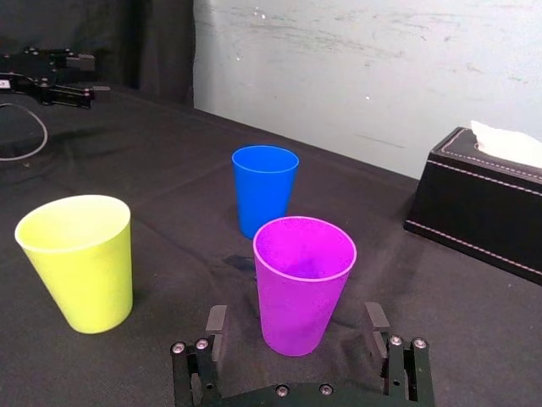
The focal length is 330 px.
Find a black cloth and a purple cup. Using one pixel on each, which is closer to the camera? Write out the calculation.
Black cloth: pixel (162, 162), depth ≈ 47.9 cm
Purple cup: pixel (304, 284), depth ≈ 17.9 cm
Depths: 17.9 < 47.9
Closer to the camera: purple cup
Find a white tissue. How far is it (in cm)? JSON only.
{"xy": [510, 144], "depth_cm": 33.0}
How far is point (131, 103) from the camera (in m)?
0.709
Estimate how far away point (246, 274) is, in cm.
29.4
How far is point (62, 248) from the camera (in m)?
0.228
